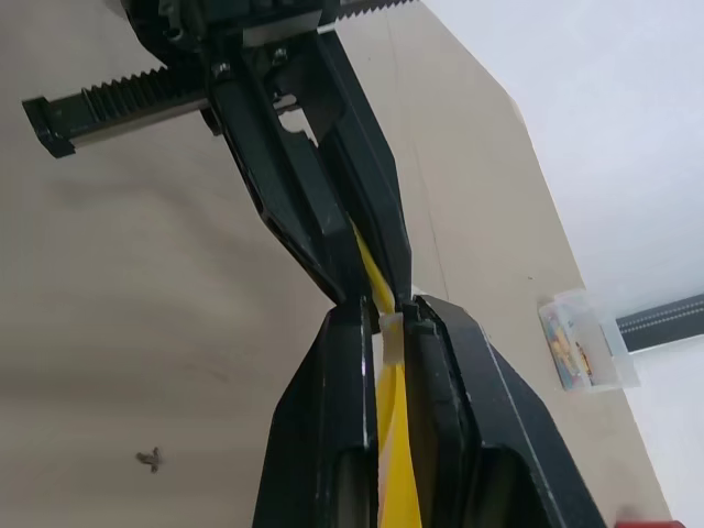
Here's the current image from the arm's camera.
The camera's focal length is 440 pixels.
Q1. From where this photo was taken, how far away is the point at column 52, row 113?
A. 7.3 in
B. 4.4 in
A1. B. 4.4 in

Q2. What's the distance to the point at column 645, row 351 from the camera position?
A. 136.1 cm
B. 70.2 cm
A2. B. 70.2 cm

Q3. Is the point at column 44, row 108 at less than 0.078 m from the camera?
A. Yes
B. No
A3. B. No

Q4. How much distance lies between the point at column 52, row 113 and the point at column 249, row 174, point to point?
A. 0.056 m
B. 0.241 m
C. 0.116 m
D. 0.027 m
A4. A. 0.056 m

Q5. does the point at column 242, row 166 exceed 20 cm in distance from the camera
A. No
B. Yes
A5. A. No

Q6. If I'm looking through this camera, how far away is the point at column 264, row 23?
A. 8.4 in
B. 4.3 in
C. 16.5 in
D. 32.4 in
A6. B. 4.3 in

